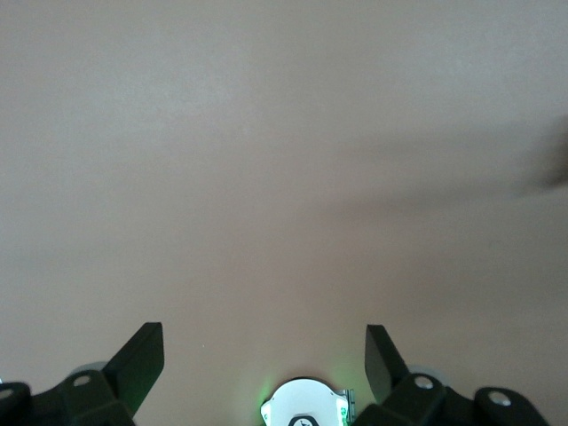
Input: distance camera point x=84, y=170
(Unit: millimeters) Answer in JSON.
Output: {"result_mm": 592}
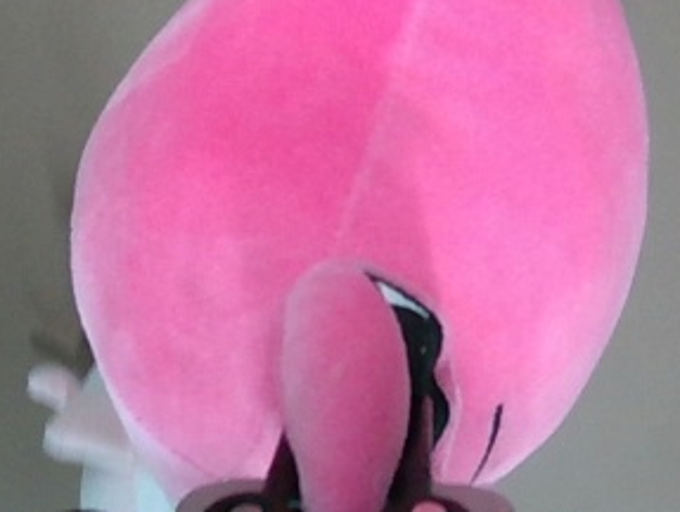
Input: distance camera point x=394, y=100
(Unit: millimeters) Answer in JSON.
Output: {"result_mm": 160}
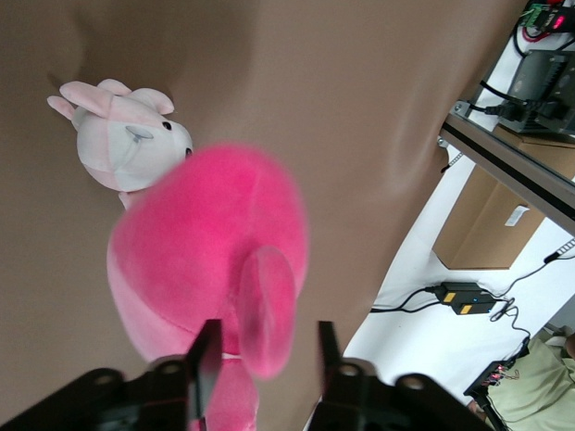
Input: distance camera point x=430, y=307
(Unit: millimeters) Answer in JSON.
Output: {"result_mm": 946}
